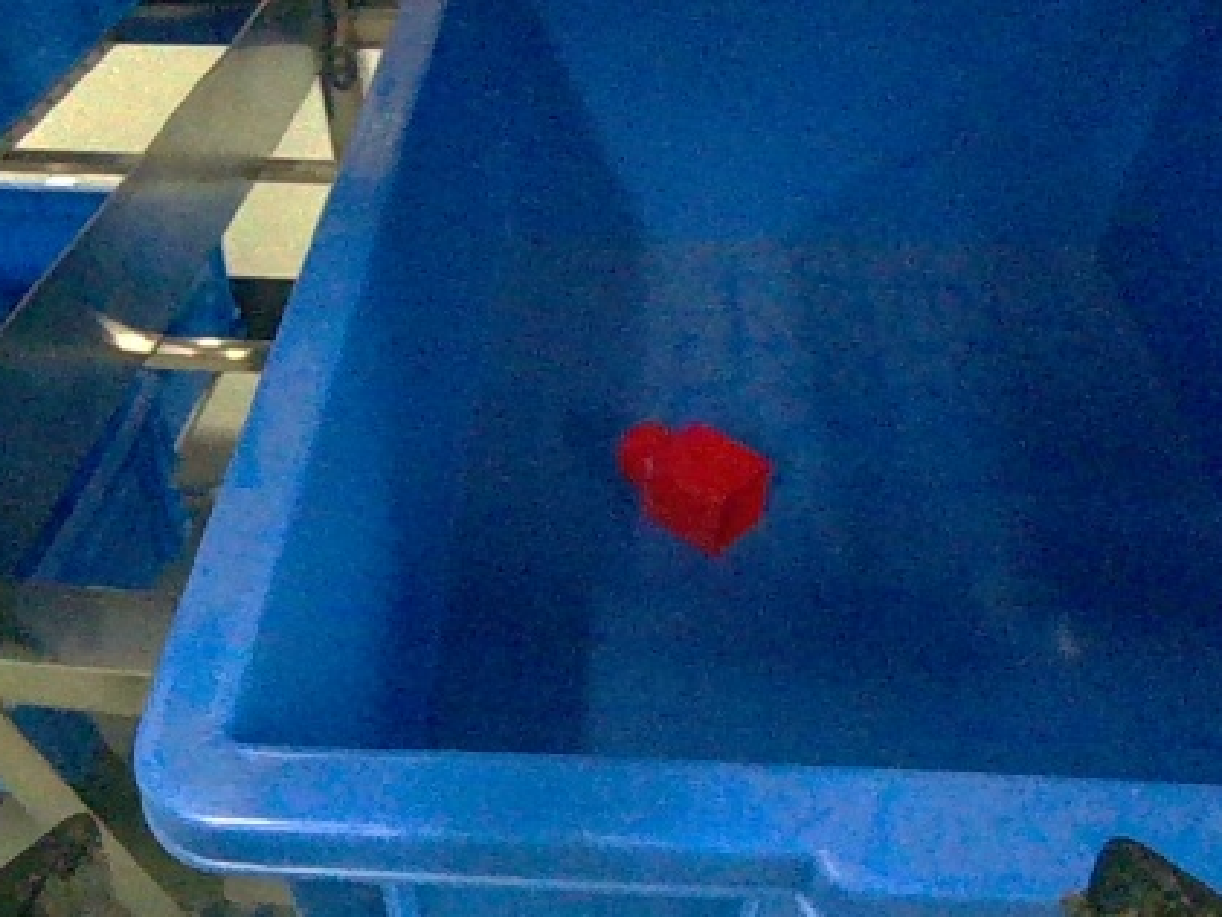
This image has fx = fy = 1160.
What width must the gripper clear to close on the red block? (in m) Format: JSON

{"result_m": 0.045}

how long is the thing, the red block
(in m) Format: JSON

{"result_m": 0.064}

What's the spatial distance between the blue crate and the red block? (in m) Format: JSON

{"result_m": 0.281}

What depth does the camera see the blue crate at? (in m) Format: JSON

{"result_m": 0.186}

Please tell me the depth of the red block as seen from the camera. (in m) Format: JSON

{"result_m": 0.450}

